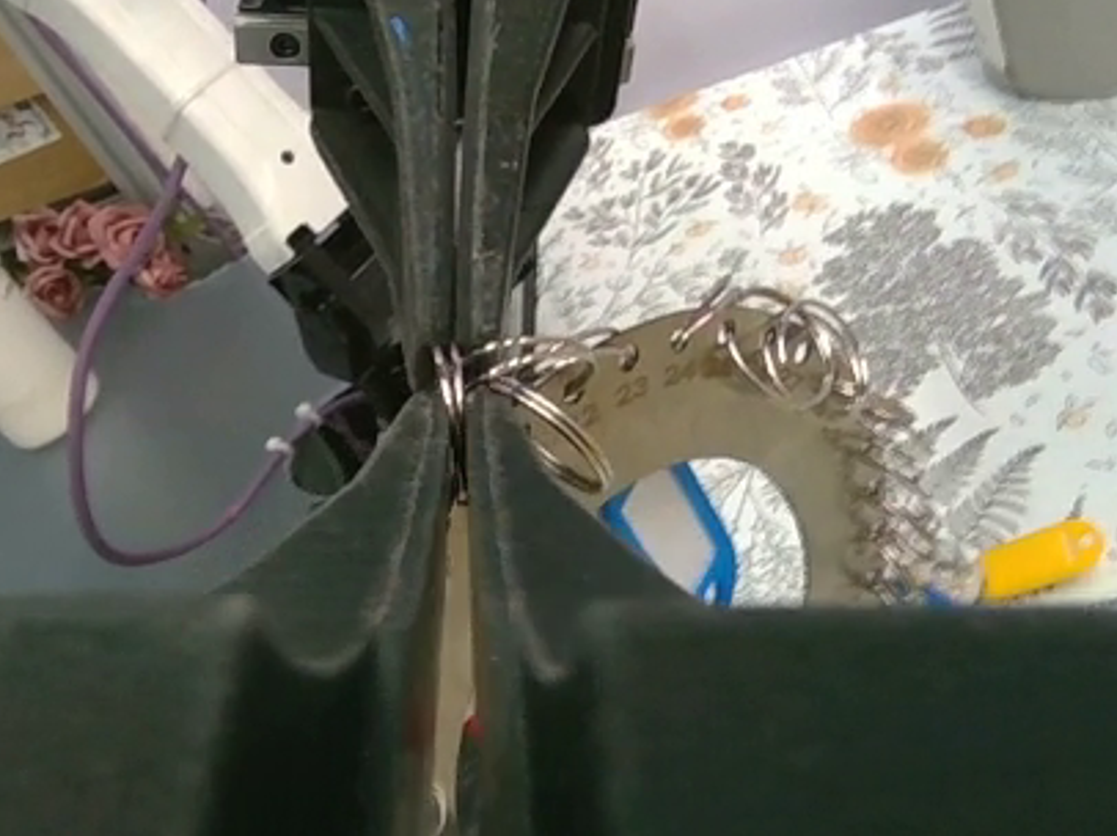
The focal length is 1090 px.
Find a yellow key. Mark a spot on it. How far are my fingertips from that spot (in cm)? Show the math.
Where the fingertips would meet: at (458, 415), depth ≈ 14.9 cm
Yellow key: at (1057, 554), depth ≈ 38.6 cm
Forward = object depth − fingertip depth = 38.6 − 14.9 = 23.7 cm
Right of the fingertips ≈ 21.4 cm
Down from the fingertips ≈ 8.1 cm
Distance = √(forward² + right² + down²) = √(23.7² + 21.4² + 8.1²) = 32.9 cm
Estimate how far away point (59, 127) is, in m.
0.972
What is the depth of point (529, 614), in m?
0.074
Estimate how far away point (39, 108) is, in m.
0.962
